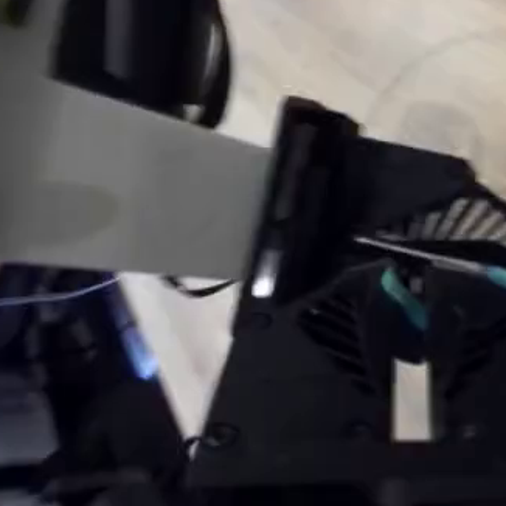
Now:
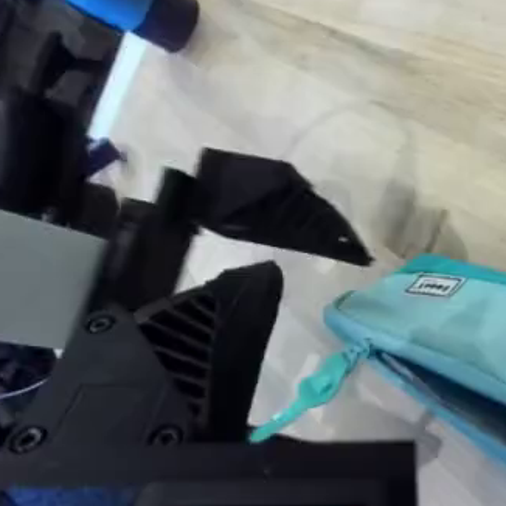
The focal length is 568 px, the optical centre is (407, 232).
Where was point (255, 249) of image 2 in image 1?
hidden
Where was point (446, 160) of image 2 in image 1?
out of view
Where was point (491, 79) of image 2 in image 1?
out of view
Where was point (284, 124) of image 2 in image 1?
[399, 38]
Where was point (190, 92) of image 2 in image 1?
out of view
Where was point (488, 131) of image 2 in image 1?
out of view
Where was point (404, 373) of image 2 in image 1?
out of view
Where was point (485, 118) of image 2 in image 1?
out of view
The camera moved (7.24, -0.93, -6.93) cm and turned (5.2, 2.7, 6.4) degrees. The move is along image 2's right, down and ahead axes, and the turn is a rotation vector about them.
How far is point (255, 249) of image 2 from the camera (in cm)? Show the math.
Same point in image 1: hidden, so can't triangulate
Depth ~ 51.5 cm
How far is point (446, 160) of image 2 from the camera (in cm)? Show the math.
Same point in image 1: out of view, so can't triangulate
Depth ~ 40.1 cm
